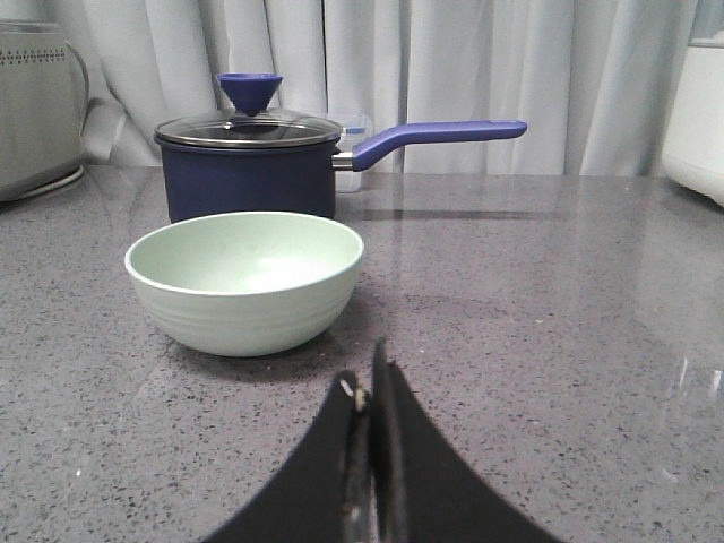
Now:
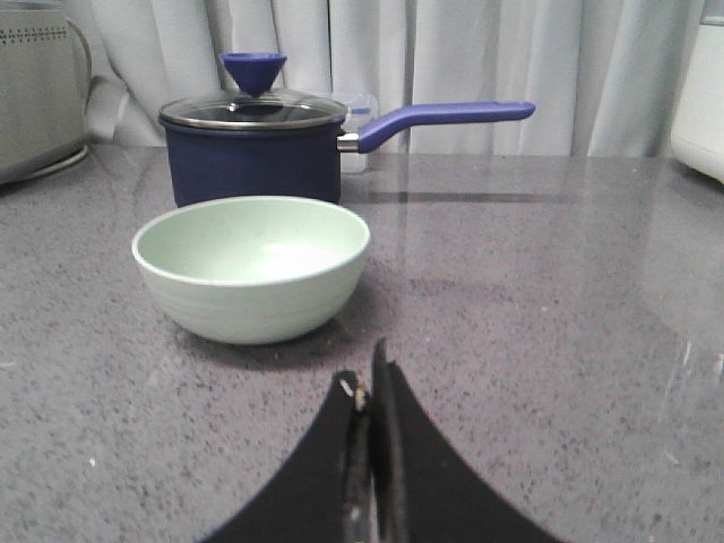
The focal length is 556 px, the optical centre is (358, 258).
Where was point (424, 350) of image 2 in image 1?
[419, 361]
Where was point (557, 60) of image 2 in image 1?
[548, 81]
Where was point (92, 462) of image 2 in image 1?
[78, 473]
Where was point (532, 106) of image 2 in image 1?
[524, 125]
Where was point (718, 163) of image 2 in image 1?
[710, 180]
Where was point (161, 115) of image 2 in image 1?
[157, 134]
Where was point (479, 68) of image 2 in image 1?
[471, 89]
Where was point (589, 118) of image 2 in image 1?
[581, 138]
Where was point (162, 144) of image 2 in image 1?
[158, 164]
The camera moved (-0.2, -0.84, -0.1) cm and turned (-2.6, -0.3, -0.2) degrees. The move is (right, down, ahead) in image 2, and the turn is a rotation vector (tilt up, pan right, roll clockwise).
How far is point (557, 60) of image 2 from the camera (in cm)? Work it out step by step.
In image 1: (548, 81)
Lens distortion: small
With the camera's turn undone = (548, 81) rotated by (2.6, 0.3, 0.2) degrees = (555, 53)
Parallax in y = 53 - 60 = -7 px, too small to triangulate
Depth by eye ≈ 68.1 cm
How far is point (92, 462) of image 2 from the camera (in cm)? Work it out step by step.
In image 1: (78, 473)
Lens distortion: small
With the camera's turn undone = (78, 473) rotated by (2.6, 0.3, 0.2) degrees = (85, 443)
Parallax in y = 443 - 462 = -19 px
Pixels from centre = 443 - 258 = 185 px
Depth = (focal length · move down - pixels from centre · move ahead) / parallax = (556 · (-0.84) - 185 · (-0.1)) / (-19) = (-467.04 - (-18.5)) / (-19) = -448.54 / (-19) = 23.6 cm
